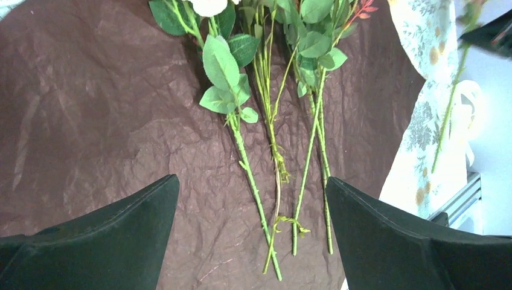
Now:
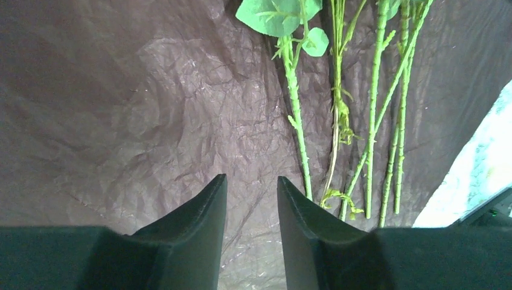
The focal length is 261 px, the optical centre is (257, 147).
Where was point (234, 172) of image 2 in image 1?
[205, 202]
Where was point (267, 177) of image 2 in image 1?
[229, 206]
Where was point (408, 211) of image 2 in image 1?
hidden
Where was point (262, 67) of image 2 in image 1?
[219, 131]
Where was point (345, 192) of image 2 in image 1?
[292, 217]
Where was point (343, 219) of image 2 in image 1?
[296, 240]
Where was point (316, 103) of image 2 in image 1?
[259, 152]
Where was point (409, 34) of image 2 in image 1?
[314, 104]
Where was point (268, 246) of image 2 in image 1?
[236, 262]
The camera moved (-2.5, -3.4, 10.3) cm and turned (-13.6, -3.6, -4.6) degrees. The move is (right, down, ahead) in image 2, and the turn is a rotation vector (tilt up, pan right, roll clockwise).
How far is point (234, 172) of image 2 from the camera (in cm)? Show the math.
In image 1: (205, 202)
Lens distortion: small
Without the rotation = (205, 202) rotated by (13.6, 3.6, 4.6) degrees = (221, 136)
Disparity in y = 136 - 172 = -36 px
Pixels from centre = 136 - 147 = -11 px
Depth = (focal length * move down - pixels from centre * move ahead) / disparity = (261 * (-3.4) - (-11) * 10.3) / (-36) = (-887.4 - (-113.3)) / (-36) = -774.1 / (-36) = 21.5 cm
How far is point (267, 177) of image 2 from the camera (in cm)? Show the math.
In image 1: (229, 206)
Lens distortion: small
Without the rotation = (229, 206) rotated by (13.6, 3.6, 4.6) degrees = (244, 141)
Disparity in y = 141 - 177 = -36 px
Pixels from centre = 141 - 147 = -6 px
Depth = (focal length * move down - pixels from centre * move ahead) / disparity = (261 * (-3.4) - (-6) * 10.3) / (-36) = (-887.4 - (-61.8)) / (-36) = -825.6 / (-36) = 22.9 cm
